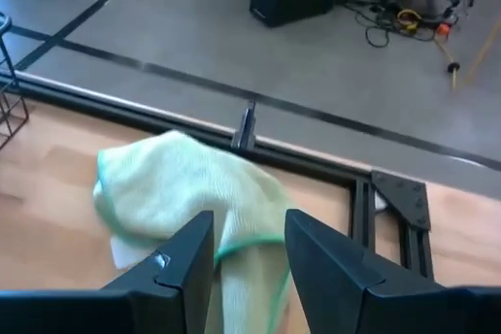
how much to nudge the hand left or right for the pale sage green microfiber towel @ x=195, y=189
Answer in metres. Left: 0.036 metres
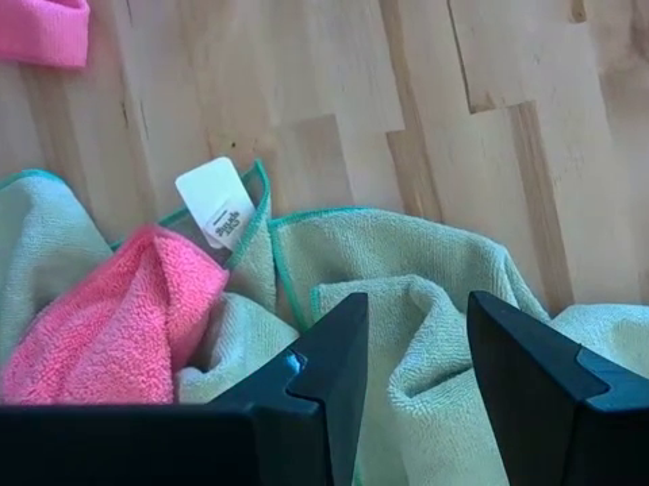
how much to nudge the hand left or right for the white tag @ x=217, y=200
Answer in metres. Left: 0.116 metres
